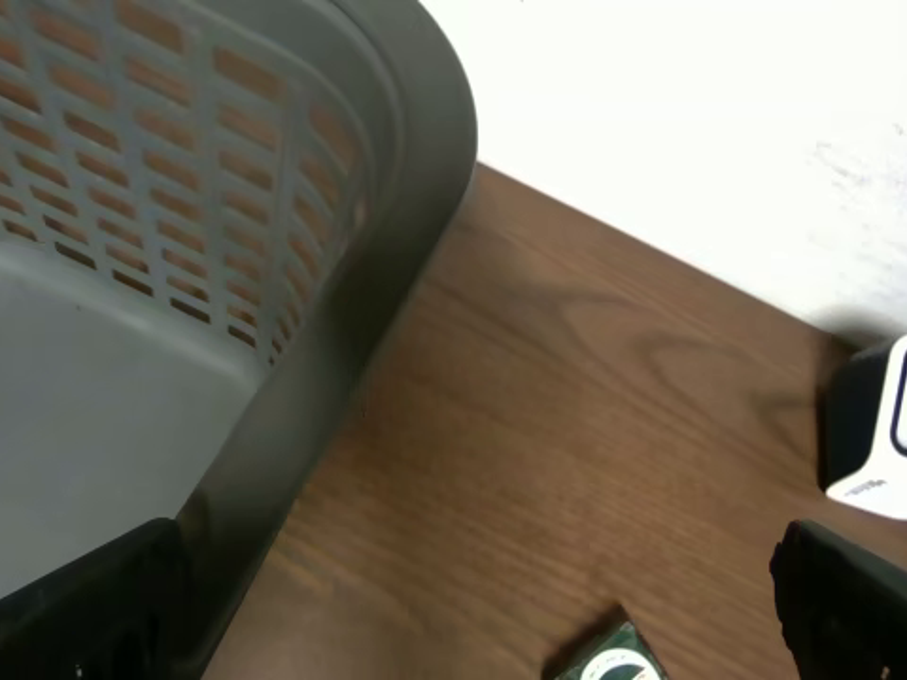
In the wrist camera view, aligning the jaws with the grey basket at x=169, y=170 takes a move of 12 centimetres to the left and 3 centimetres up.
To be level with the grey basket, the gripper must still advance 18 centimetres.
